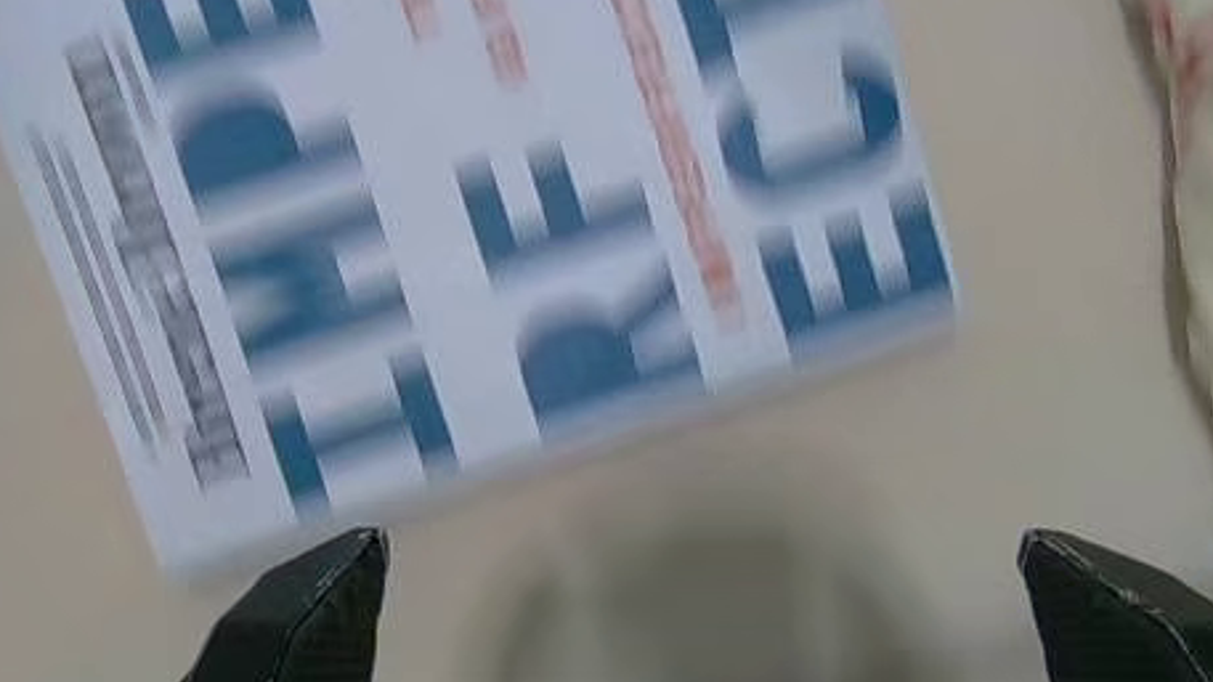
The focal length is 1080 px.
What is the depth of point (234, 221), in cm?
25.5
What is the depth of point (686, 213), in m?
0.258
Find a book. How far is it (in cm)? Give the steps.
Pixel: (468, 157)
Edges: (54, 275), (891, 36)
Apparent size = sqrt((891 - 54)^2 + (275 - 36)^2) = 870 px
Physical size: about 20.5 cm
Distance = focal length * physical size / apparent size = 1080 * 20.5 / 870 = 25.4 cm
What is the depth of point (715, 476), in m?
0.262
